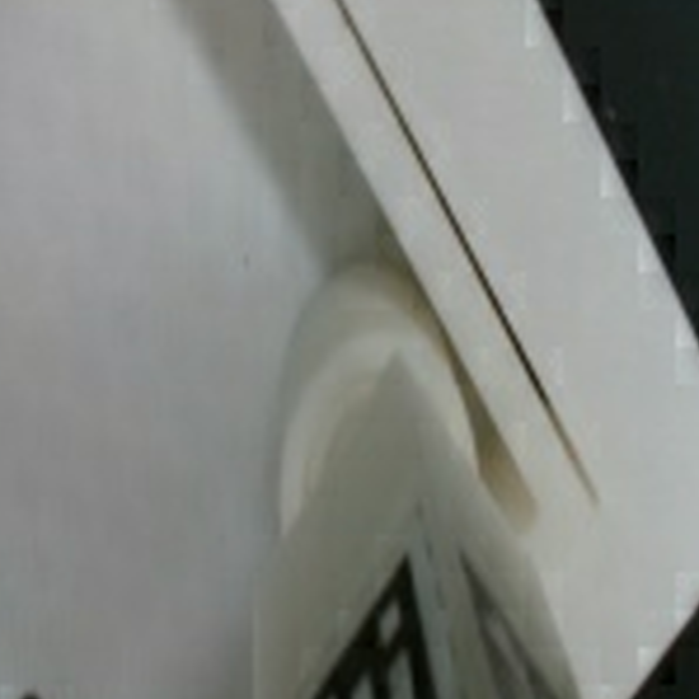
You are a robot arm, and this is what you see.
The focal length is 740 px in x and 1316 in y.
Question: From this vantage point, how far off is the surface at (x=180, y=354)? Answer in a sentence.
Answer: Its depth is about 14.6 centimetres.

Question: From the camera's point of view, which is nearer: the surface at (x=7, y=612) or the surface at (x=330, y=621)? Tell me briefly.
Answer: The surface at (x=330, y=621), it seems.

Question: Estimate the distance between the camera and the surface at (x=415, y=602). Answer in a sentence.
Answer: It's 8.4 centimetres away.

Question: I want to know how far the surface at (x=527, y=335) is from the surface at (x=180, y=354). Answer in a sentence.
Answer: I'd say 6.7 centimetres.

Question: How far away from the viewer does the surface at (x=16, y=250) sit? Answer in a sentence.
Answer: That's 14.1 centimetres.

Question: How far away does the surface at (x=405, y=204) sit from the point where this was shot? Tell me briefly.
Answer: 11.6 centimetres, roughly.

Question: Work out how far the surface at (x=527, y=335) is from the camera's viewpoint. Answer in a sentence.
Answer: I'd estimate 12.0 centimetres.

